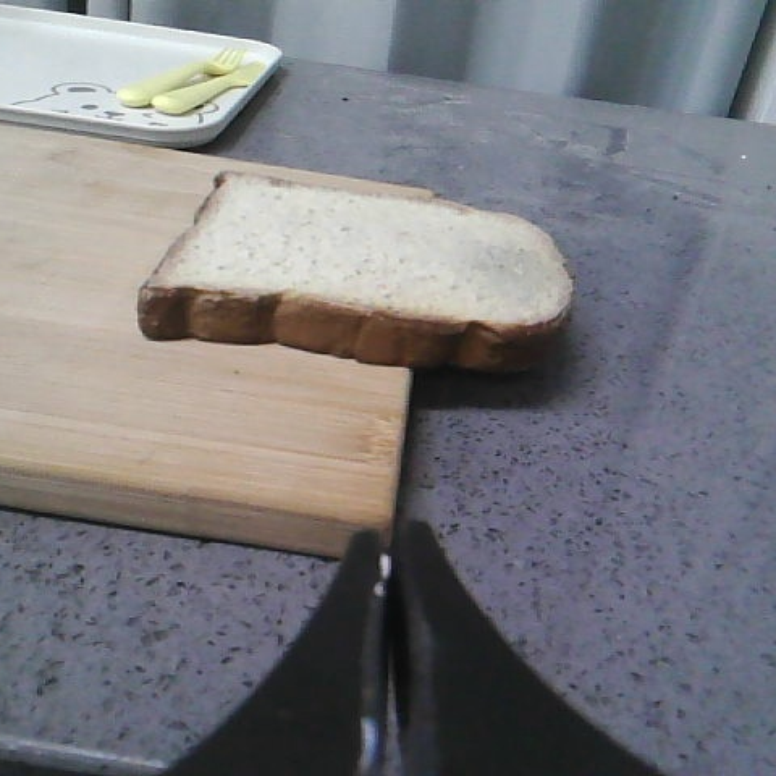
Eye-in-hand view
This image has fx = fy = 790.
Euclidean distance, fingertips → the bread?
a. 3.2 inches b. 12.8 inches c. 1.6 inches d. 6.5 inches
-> d.
